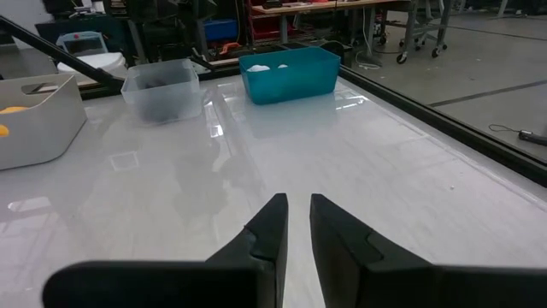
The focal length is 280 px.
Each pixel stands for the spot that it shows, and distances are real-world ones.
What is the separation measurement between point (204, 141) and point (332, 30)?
145.32 inches

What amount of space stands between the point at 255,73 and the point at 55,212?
0.351 meters

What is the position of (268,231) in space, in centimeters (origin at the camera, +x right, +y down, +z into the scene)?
(-0.1, 2.0, 7.2)

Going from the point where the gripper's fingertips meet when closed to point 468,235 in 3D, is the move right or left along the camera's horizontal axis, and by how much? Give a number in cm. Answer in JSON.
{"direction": "right", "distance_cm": 16.4}

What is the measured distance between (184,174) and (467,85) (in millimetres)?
3272

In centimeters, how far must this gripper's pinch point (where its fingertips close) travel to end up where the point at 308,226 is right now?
16.9

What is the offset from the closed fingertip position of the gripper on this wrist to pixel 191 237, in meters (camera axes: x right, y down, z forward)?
(-0.091, 0.060, 0.158)

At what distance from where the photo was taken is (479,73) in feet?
9.925

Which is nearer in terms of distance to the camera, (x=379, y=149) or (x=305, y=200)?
(x=305, y=200)

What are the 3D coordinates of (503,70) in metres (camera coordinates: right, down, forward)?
(2.539, -0.942, 3.033)

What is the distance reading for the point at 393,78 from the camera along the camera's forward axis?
10.138 feet

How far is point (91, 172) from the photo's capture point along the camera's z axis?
37.4 cm

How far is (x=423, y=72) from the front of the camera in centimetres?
320.2

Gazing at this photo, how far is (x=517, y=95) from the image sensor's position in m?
2.505

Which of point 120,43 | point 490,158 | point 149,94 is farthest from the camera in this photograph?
point 120,43

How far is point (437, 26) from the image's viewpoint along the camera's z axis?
3548 millimetres

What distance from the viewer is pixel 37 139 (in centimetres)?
39.0

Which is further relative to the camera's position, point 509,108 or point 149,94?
point 509,108

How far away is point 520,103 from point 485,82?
20.59 inches

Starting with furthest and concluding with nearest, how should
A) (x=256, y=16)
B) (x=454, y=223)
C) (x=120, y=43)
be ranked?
(x=256, y=16) → (x=120, y=43) → (x=454, y=223)

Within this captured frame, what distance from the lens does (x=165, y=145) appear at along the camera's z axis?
1.386ft

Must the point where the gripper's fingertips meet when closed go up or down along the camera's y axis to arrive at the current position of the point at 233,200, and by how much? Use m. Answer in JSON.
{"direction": "down", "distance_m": 0.031}

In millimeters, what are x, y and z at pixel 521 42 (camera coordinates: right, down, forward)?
(3418, -1567, 3794)

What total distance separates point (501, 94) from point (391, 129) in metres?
2.918

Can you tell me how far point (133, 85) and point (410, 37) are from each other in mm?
3820

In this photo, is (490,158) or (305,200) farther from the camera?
(490,158)

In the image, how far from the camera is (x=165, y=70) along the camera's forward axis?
1.940ft
